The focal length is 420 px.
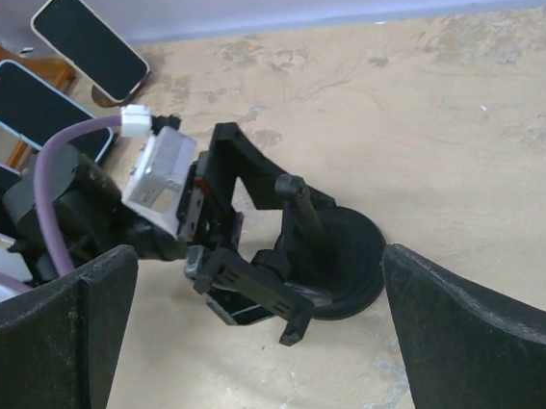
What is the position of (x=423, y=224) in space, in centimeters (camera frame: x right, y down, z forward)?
(14.2, 1.9, 39.9)

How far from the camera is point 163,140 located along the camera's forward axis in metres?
0.255

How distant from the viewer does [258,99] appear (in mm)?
540

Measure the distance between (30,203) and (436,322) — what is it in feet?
0.885

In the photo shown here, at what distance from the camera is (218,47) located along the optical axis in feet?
2.016

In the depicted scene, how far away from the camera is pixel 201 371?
1.294 feet

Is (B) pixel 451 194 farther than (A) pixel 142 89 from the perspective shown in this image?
No

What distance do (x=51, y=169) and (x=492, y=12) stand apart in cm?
50.2

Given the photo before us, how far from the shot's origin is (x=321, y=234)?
352 millimetres

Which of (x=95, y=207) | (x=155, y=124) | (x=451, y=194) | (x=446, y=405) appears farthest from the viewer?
(x=451, y=194)

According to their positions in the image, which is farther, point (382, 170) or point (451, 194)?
point (382, 170)

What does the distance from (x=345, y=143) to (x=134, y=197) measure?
0.273 metres

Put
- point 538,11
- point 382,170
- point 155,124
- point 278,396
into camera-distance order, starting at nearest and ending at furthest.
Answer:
point 155,124, point 278,396, point 382,170, point 538,11

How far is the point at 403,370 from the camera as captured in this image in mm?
345

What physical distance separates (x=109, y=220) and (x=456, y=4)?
485mm

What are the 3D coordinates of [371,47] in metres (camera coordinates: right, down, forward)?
(0.122, -0.195, 0.524)

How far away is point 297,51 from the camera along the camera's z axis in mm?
560

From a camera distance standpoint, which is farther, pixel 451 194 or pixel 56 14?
pixel 56 14

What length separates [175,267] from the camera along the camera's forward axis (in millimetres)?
459

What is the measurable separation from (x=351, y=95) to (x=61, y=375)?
1.511 ft

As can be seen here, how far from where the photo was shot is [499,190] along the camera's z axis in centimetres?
39.3

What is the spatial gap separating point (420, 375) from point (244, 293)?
182 mm

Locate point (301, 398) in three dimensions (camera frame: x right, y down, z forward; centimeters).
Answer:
(2.5, 16.8, 35.7)
